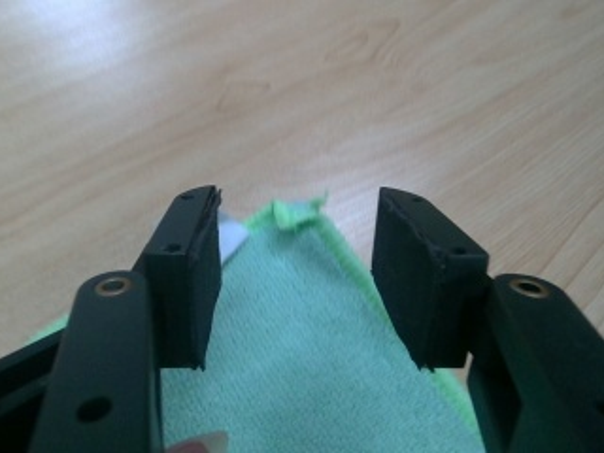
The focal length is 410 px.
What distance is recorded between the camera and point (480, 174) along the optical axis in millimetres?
208

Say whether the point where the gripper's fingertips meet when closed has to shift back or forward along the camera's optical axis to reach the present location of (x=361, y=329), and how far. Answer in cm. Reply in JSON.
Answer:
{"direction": "forward", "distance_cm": 4.4}

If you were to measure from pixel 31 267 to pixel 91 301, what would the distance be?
0.344ft

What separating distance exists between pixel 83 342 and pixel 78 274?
0.106m

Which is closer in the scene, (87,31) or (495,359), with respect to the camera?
(495,359)

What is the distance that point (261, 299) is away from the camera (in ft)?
0.503

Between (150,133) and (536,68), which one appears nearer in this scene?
(150,133)

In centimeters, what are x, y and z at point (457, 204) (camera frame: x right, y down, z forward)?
(7.2, -1.0, 19.7)

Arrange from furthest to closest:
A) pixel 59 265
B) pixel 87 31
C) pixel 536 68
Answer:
pixel 536 68, pixel 87 31, pixel 59 265

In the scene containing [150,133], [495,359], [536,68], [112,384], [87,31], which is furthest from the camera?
[536,68]

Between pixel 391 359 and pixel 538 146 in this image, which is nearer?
pixel 391 359

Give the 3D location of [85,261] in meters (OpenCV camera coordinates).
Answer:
(-0.084, 0.014, 0.153)

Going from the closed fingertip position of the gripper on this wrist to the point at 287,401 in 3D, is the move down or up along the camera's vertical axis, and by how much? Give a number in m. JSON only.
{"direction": "down", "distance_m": 0.052}

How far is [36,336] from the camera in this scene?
13.8cm

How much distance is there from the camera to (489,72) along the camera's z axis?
24.5 centimetres

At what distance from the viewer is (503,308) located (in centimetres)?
7.1

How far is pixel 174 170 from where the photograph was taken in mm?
178

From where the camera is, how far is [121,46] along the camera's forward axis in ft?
0.671

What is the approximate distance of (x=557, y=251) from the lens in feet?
0.642

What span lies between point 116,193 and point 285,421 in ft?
0.369

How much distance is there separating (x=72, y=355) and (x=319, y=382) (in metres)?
0.103

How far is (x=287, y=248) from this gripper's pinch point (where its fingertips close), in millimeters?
52

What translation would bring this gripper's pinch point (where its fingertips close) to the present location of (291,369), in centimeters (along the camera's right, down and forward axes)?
(-0.5, 4.2, 3.0)

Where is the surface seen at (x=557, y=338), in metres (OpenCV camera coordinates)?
(0.038, 0.017, 0.063)

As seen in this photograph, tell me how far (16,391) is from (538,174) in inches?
9.10

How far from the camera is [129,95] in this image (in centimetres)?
19.1

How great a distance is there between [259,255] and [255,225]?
0.042 feet
